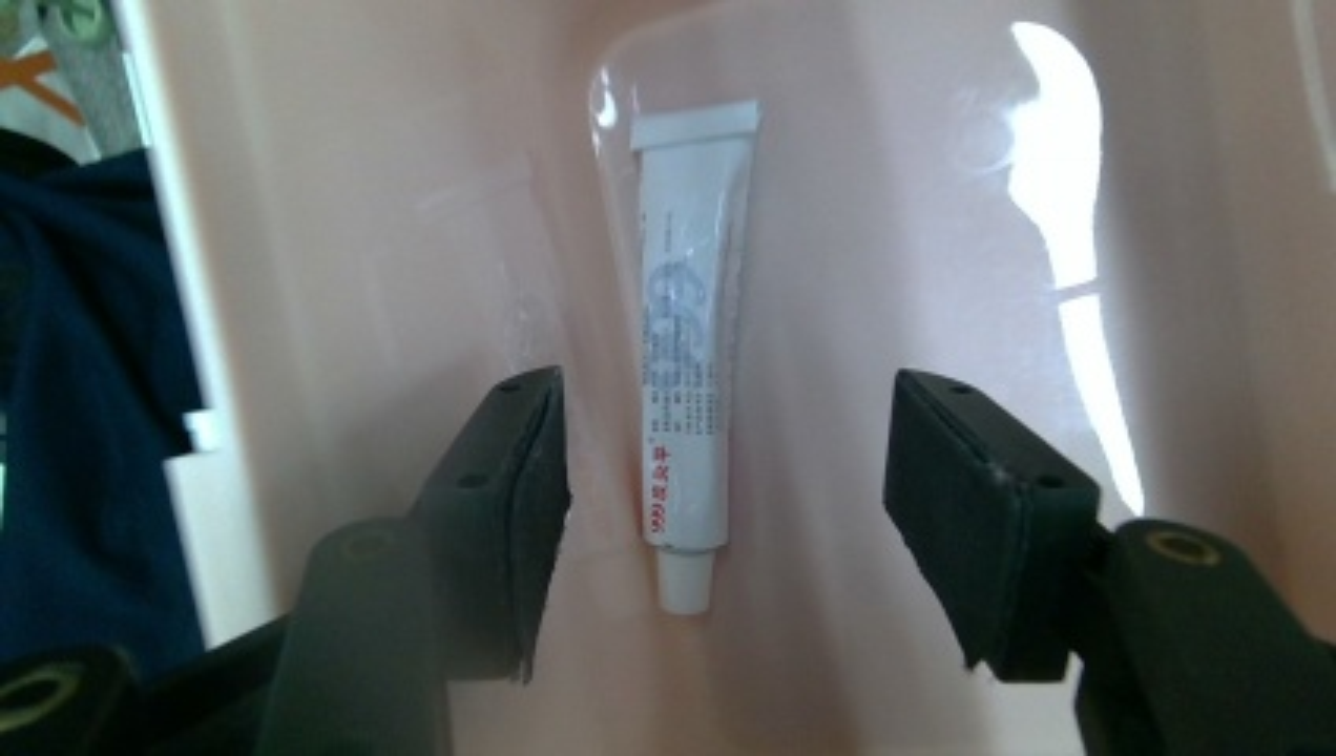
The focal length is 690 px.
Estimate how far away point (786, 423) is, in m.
0.180
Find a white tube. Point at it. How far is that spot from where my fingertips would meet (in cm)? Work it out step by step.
Where the fingertips would meet: at (721, 417), depth ≈ 11.2 cm
White tube: at (688, 392), depth ≈ 17.0 cm
Ahead = object depth − fingertip depth = 17.0 − 11.2 = 5.8 cm
Right of the fingertips ≈ -0.3 cm
Down from the fingertips ≈ -0.3 cm
Total distance = √(ahead² + right² + down²) = √(5.8² + (-0.3)² + (-0.3)²) = 5.8 cm
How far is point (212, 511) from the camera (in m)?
0.076
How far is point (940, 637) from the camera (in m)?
0.177
